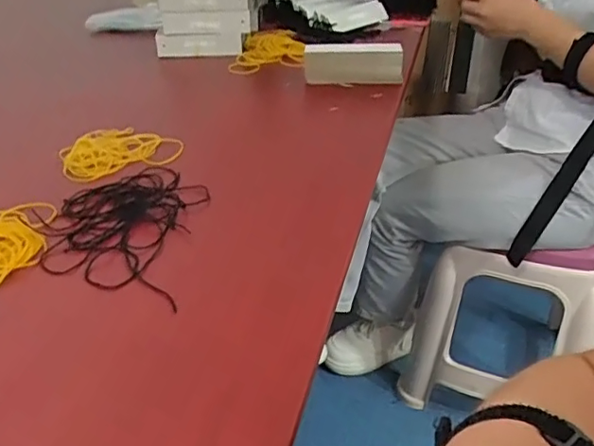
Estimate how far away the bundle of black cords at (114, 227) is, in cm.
47.6
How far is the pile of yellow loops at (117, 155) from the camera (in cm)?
58.5
